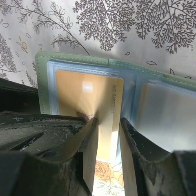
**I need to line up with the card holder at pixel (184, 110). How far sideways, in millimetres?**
Right by 50 mm

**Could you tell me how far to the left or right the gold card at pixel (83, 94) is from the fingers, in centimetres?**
Left by 2.0 cm

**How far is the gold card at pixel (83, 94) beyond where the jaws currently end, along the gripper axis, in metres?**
~0.012 m

